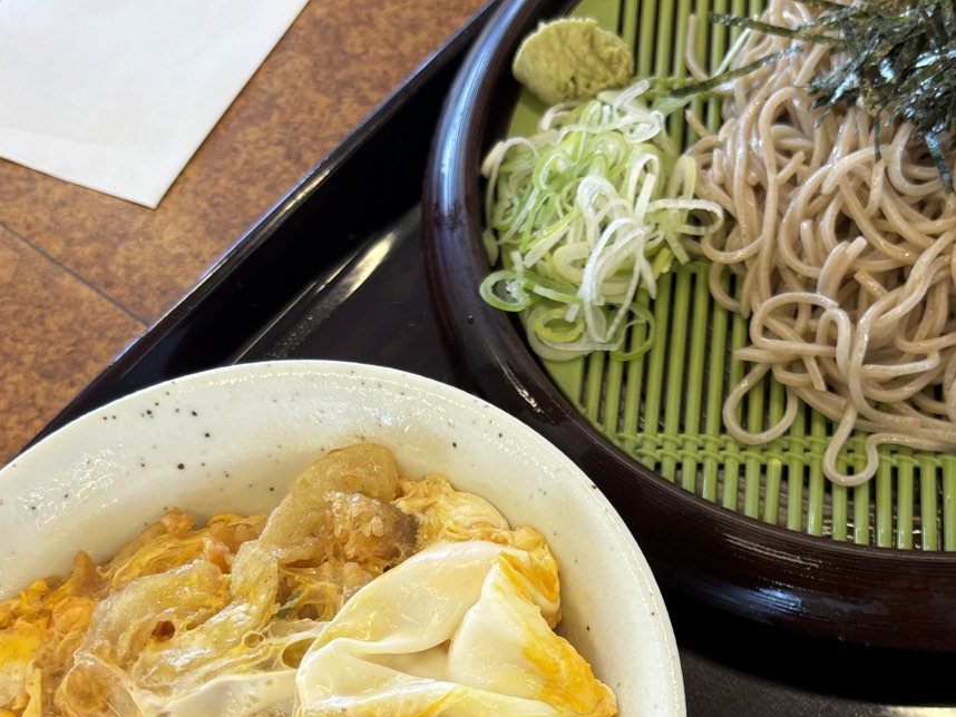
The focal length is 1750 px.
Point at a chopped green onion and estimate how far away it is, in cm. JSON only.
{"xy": [588, 223], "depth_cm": 34.2}
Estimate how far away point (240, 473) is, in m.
0.313
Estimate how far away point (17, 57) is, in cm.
44.1
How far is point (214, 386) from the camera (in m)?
0.303
